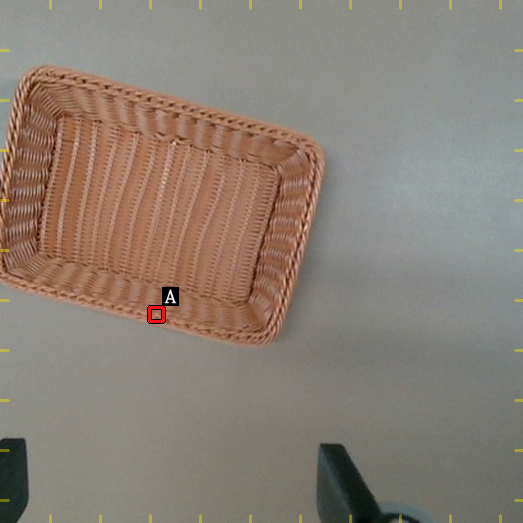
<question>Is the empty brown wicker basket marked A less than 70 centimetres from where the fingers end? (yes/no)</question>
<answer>Yes</answer>
